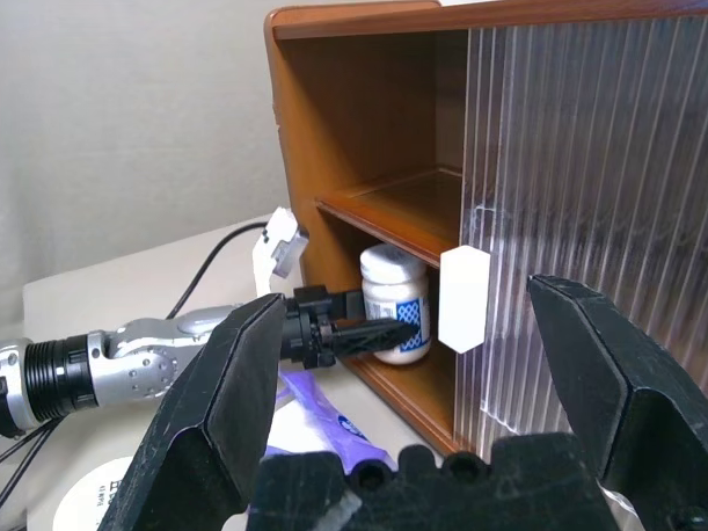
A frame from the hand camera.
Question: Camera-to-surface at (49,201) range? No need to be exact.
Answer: ~78 centimeters

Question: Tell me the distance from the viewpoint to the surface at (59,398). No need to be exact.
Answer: ~29 centimeters

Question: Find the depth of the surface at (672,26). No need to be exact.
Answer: ~15 centimeters

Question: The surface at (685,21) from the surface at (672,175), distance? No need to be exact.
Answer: ~5 centimeters

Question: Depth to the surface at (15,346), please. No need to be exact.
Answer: ~29 centimeters

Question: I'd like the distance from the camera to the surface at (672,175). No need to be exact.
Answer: ~16 centimeters

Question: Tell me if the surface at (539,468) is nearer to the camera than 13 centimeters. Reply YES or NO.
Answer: YES

